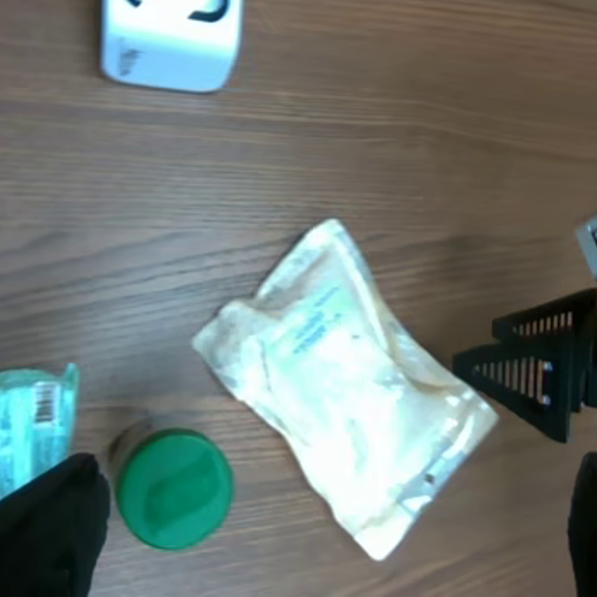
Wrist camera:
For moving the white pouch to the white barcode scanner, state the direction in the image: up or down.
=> Up
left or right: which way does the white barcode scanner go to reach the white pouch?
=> Right
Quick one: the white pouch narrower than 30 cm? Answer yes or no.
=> Yes
